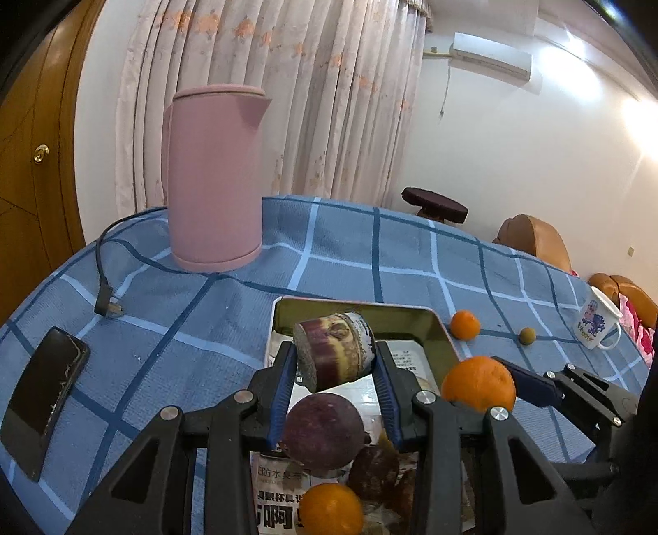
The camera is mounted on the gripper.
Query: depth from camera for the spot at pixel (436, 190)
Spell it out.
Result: two hundred thirty-five centimetres
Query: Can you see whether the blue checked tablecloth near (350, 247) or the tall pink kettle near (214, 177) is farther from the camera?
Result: the blue checked tablecloth
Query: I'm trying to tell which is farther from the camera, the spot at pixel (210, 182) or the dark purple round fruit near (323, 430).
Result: the spot at pixel (210, 182)
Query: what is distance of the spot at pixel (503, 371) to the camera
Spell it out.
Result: eleven centimetres
